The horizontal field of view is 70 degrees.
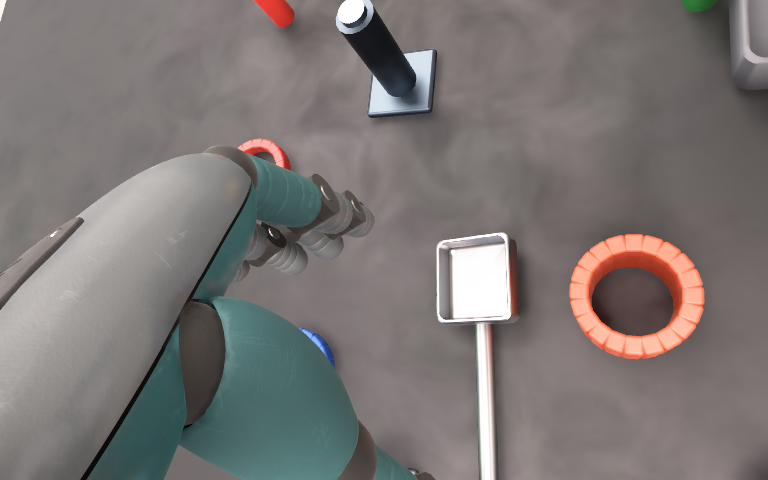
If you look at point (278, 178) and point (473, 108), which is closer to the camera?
point (278, 178)

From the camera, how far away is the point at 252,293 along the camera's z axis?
0.427 metres

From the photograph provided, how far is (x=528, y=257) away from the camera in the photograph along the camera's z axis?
353 mm

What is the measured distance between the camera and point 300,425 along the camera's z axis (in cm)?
10.2

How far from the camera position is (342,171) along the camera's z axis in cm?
42.2

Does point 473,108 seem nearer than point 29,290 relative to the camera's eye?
No

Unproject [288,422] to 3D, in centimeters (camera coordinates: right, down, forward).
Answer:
(-1.8, 3.4, 10.0)

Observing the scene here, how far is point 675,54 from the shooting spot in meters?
0.349

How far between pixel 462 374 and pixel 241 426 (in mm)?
272

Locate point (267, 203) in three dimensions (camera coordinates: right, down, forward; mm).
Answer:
(-32, -10, 150)

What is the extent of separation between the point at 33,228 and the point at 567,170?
1.662 ft

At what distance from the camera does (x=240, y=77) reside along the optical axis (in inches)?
19.14

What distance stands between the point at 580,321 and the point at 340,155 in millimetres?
223

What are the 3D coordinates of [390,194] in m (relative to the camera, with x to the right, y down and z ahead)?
(0.005, -0.034, 0.402)

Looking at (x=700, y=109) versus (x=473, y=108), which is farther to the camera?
(x=473, y=108)

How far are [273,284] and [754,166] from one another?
12.91 inches

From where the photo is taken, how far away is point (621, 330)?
0.322m

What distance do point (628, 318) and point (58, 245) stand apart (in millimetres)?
307

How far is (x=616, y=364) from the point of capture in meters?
0.319

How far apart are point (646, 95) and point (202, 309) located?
33.8 cm

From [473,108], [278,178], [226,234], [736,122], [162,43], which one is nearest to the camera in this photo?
[226,234]

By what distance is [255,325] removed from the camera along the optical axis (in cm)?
10.0

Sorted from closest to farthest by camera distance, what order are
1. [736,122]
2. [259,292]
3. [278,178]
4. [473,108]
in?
[278,178] < [736,122] < [473,108] < [259,292]
